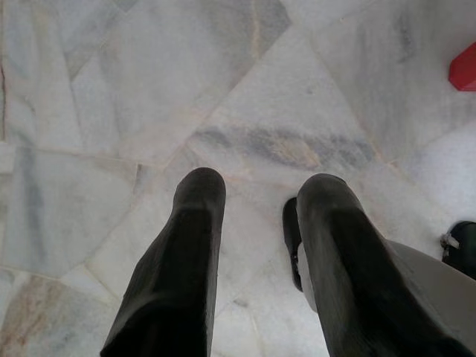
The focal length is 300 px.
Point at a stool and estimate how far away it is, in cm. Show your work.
Position in the image: (464, 68)
Endpoints: (461, 52), (461, 91)
Size in the image = 91 − 52 = 39 px
True size ≈ 7.1 cm
Distance = focal length × true size / size in the image = 300 × 7.1 / 39 = 54.6 cm
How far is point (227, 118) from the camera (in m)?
0.66
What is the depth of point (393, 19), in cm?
61.1
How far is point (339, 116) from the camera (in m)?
0.62
